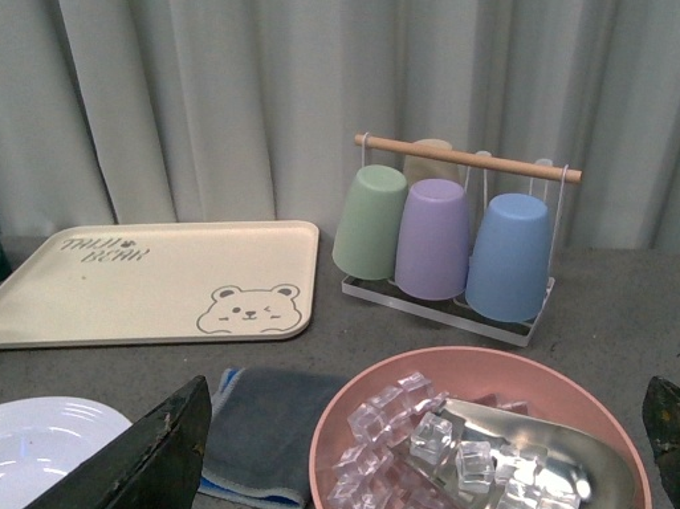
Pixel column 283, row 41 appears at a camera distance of 662 millimetres.
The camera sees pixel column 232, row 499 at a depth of 402 millimetres.
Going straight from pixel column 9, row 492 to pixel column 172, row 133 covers 476 millimetres.
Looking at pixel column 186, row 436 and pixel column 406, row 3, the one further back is pixel column 406, row 3.
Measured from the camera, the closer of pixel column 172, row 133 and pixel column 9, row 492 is pixel column 9, row 492.
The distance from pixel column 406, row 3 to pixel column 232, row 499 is 574 millimetres.
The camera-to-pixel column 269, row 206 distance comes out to 787 millimetres.
